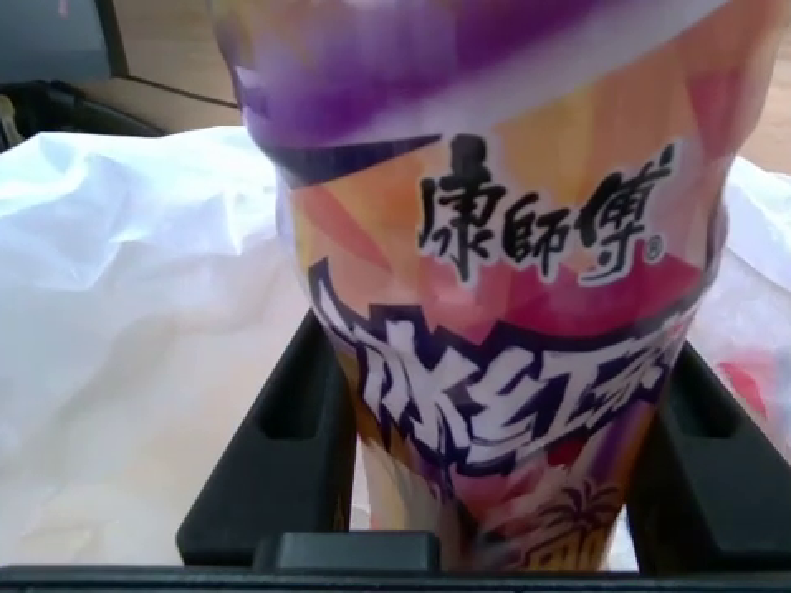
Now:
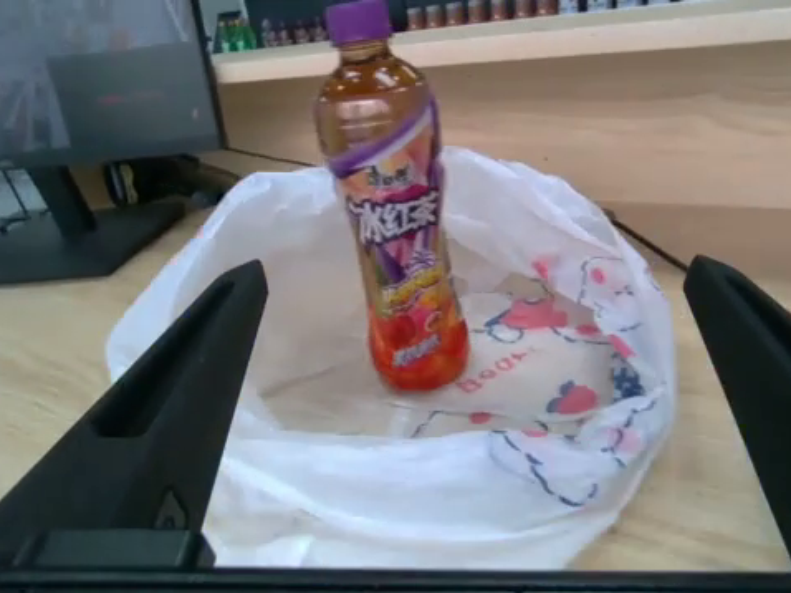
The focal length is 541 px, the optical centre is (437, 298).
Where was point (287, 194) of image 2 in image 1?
[142, 207]
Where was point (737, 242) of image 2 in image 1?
out of view
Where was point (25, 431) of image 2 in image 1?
out of view
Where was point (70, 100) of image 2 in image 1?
out of view
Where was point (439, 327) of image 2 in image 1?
out of view
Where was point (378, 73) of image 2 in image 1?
out of view
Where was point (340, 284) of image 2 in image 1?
hidden
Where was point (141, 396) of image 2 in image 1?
on the gripper
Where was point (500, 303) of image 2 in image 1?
hidden
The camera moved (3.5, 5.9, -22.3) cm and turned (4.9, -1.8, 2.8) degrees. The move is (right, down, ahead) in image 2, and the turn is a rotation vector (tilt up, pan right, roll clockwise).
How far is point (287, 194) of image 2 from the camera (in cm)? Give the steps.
Match in image 1: (142, 207)
Lens distortion: small
Without the rotation = (142, 207) rotated by (-4.9, 1.8, -2.8) degrees = (163, 269)
Parallax in x = 163 - 287 = -124 px
Pixels from centre = 163 - 437 = -274 px
Depth = (focal length * move right - pixels from centre * move ahead) / parallax = (541 * 3.5 - (-274) * (-22.3)) / (-124) = (1893.5 - 6110.2) / (-124) = -4216.7 / (-124) = 34.0 cm
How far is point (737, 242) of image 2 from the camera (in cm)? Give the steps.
Match in image 1: out of view, so can't triangulate
Depth ~ 45.3 cm
